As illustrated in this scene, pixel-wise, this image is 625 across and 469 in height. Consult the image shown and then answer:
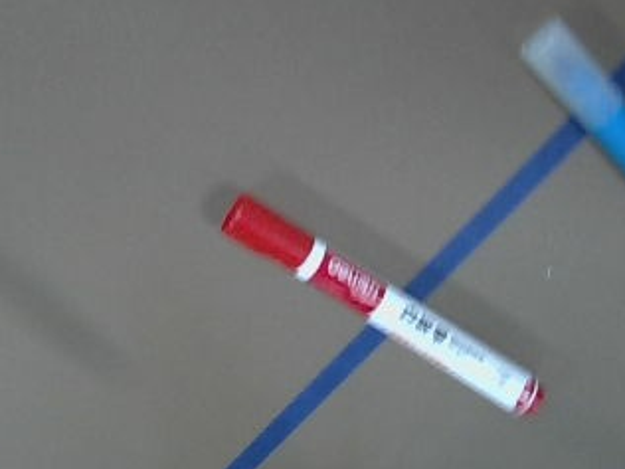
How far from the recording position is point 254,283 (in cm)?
34.5

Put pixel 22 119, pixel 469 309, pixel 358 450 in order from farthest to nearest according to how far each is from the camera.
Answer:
1. pixel 358 450
2. pixel 469 309
3. pixel 22 119

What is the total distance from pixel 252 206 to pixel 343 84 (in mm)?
53

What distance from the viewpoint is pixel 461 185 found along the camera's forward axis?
0.33 meters

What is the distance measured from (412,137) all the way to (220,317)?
10.0 cm

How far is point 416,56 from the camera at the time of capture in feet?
1.02

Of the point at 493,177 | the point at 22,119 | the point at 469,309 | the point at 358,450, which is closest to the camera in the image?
the point at 22,119

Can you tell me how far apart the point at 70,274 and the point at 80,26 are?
3.67 inches

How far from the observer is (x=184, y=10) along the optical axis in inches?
11.81

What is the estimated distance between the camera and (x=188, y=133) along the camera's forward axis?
1.043 feet

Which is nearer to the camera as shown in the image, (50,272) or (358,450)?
(50,272)

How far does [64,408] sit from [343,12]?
0.625 ft

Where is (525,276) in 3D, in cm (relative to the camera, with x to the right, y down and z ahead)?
(8.0, 1.6, 35.1)

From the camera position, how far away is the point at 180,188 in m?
0.33

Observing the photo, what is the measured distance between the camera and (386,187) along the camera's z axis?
0.33 meters

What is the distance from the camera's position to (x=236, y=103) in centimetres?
31.5

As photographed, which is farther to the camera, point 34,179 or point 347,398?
point 347,398

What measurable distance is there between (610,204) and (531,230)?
29mm

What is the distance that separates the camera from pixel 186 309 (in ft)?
1.14

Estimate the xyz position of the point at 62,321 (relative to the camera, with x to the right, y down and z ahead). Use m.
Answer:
(-0.096, 0.034, 0.346)

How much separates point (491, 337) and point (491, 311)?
0.01 meters

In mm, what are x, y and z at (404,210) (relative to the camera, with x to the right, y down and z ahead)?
(33, -9, 336)

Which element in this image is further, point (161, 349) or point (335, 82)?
point (161, 349)
